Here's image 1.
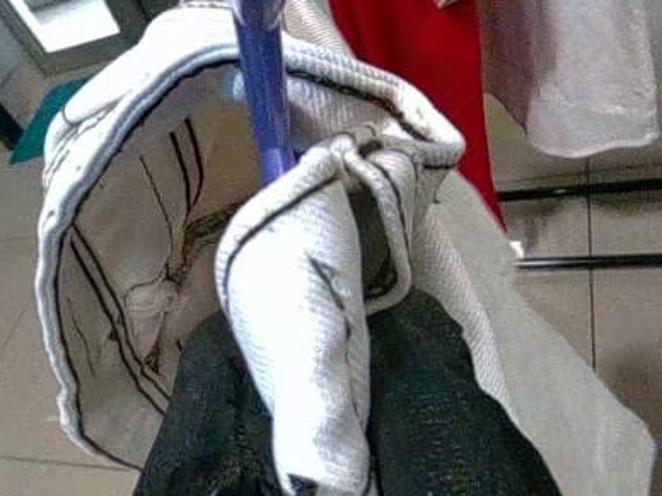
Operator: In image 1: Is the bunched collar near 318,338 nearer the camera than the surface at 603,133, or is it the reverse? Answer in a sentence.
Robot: The bunched collar near 318,338 and the surface at 603,133 differ in depth, and the closer of them is the bunched collar near 318,338.
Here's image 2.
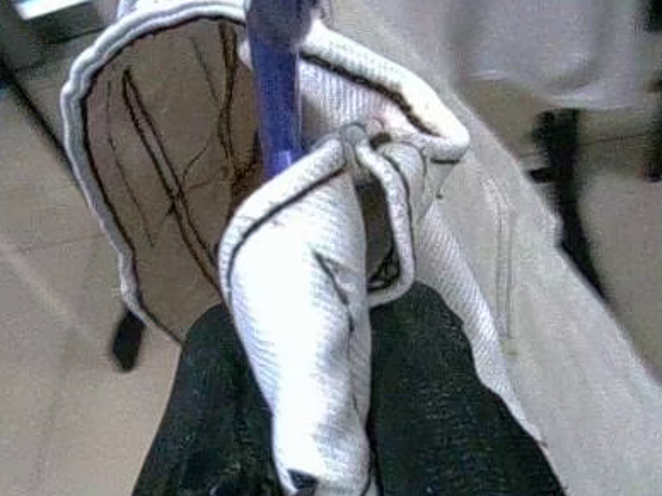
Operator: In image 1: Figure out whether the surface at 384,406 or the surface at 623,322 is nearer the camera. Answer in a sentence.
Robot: The surface at 623,322 and the surface at 384,406 differ in depth, and the closer of them is the surface at 384,406.
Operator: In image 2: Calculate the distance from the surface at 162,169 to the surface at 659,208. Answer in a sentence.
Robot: From the surface at 162,169 to the surface at 659,208 it is 39.7 in.
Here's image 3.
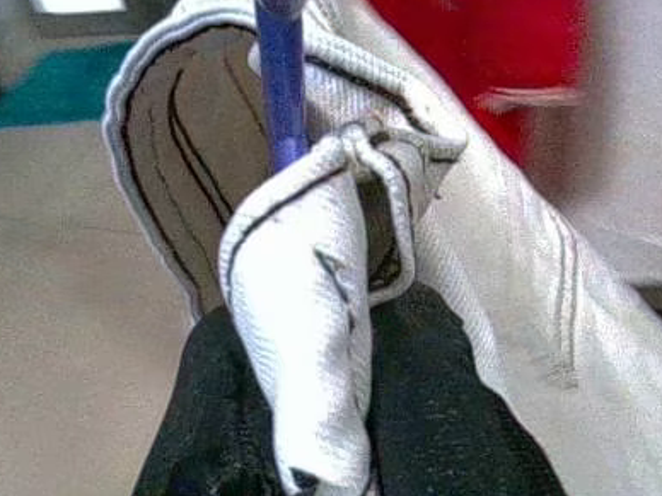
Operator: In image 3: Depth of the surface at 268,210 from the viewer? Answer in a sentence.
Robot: The distance between the lens and the surface at 268,210 is 2.5 in.
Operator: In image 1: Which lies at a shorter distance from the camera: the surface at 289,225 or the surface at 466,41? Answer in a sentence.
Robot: For the surface at 289,225 versus the surface at 466,41, closer to the camera is the surface at 289,225.
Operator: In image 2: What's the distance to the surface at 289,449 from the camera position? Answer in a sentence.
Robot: The z-distance from the camera to the surface at 289,449 is 2.3 in.
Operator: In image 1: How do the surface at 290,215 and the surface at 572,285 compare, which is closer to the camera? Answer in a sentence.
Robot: Checking the surface at 290,215 against the surface at 572,285, the one with less depth is the surface at 290,215.
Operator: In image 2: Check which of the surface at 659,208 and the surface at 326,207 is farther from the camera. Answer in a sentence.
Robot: Comparing the surface at 326,207 and the surface at 659,208, the more distant object is the surface at 659,208.
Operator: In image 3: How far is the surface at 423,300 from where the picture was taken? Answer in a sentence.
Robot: The surface at 423,300 appears at a camera distance of 3.0 in.
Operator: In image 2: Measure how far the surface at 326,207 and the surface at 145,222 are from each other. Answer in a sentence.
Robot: The surface at 326,207 and the surface at 145,222 are 2.6 in apart.
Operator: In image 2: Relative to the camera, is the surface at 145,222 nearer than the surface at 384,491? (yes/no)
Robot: no
